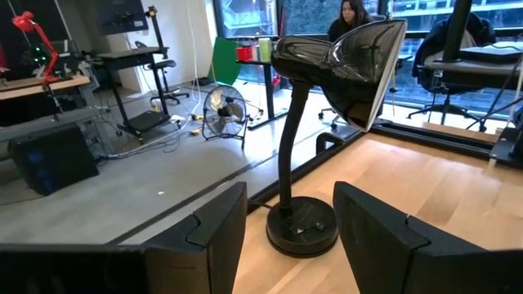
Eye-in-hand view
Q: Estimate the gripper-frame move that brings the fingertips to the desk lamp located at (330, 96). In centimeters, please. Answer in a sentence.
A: My fingers reach the desk lamp located at (330, 96) once I move 7.4 cm right, 0.4 cm up and 24.4 cm forward.
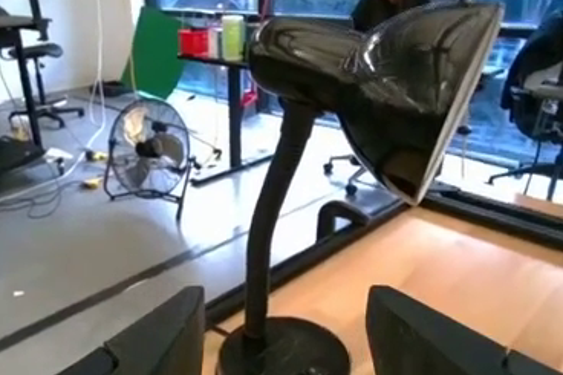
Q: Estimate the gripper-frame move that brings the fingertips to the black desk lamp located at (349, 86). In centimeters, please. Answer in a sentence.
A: My fingers reach the black desk lamp located at (349, 86) once I move 6.7 cm right, 3.1 cm up and 24.1 cm forward.
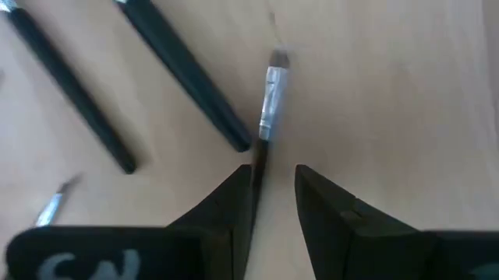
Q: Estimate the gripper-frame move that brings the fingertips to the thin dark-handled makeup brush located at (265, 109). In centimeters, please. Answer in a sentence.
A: My fingers reach the thin dark-handled makeup brush located at (265, 109) once I move 0.4 cm left, 3.0 cm up and 0.9 cm forward.
